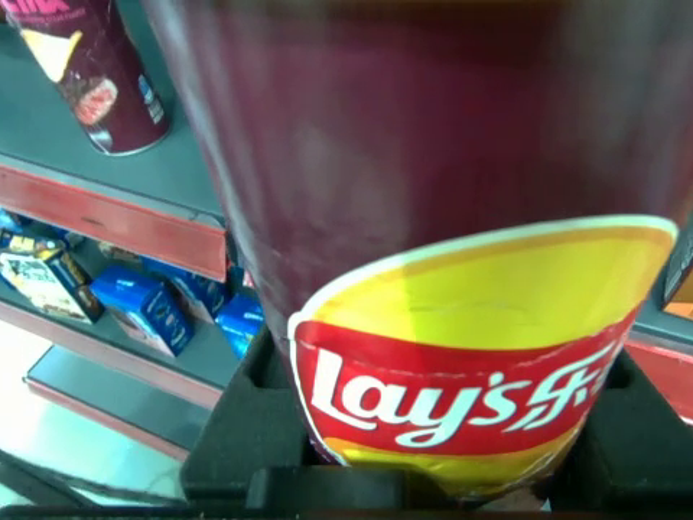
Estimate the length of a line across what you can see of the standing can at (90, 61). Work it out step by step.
Actual size: about 6.2 cm
Edge pixels: (56, 85), (128, 35)
Size in pixels = sqrt((128 - 56)^2 + (85 - 35)^2) = 88 px
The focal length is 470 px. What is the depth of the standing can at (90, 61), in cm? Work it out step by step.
Distance from the camera = focal length * actual size / size in pixels = 470 * 6.2 / 88 = 33.1 cm
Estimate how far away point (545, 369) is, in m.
0.058
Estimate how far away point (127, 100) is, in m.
0.353
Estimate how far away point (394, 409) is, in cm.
6.2
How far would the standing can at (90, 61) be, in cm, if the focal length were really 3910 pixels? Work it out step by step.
Distance from the camera = focal length * actual size / size in pixels = 3910 * 6.2 / 88 = 275.5 cm
